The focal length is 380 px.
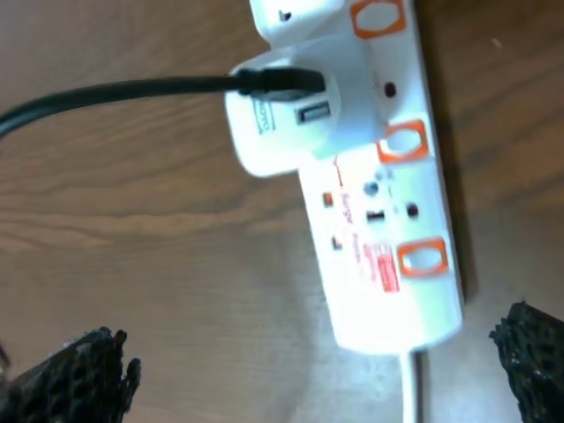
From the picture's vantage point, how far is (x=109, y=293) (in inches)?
13.56

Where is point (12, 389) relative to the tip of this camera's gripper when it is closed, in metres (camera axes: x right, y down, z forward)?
(-0.050, -0.004, -0.028)

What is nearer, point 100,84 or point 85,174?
point 100,84

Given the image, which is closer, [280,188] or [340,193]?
[340,193]

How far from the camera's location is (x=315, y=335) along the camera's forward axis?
250mm

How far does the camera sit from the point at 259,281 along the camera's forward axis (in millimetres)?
262

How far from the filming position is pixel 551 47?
158mm

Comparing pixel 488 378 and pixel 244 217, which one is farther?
pixel 244 217

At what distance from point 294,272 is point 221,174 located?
0.081 m

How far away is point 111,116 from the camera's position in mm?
294

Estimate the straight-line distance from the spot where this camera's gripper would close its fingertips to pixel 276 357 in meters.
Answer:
0.188

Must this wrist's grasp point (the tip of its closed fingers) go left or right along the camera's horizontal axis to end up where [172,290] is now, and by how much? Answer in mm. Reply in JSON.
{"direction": "left", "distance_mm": 90}

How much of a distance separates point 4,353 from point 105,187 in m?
0.314

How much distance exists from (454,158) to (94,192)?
27.8 centimetres

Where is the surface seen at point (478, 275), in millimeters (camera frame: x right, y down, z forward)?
(102, 33, 193)

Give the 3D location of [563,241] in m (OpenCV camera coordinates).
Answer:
(0.132, 0.014, 0.172)

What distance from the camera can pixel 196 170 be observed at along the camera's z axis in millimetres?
266

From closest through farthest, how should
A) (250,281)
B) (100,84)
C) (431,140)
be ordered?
(431,140)
(250,281)
(100,84)

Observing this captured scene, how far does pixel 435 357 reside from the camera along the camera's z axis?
0.214 meters

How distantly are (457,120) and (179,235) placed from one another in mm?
203

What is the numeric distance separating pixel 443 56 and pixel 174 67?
169 millimetres

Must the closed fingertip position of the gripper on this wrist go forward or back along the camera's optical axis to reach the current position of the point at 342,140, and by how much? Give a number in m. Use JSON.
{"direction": "forward", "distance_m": 0.057}

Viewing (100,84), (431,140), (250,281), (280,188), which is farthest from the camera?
(100,84)

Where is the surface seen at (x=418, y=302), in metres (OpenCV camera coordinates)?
(0.067, 0.045, 0.184)

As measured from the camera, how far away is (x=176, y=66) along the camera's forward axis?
10.01 inches

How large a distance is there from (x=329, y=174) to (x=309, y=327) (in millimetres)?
113

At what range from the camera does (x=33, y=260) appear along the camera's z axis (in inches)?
15.44
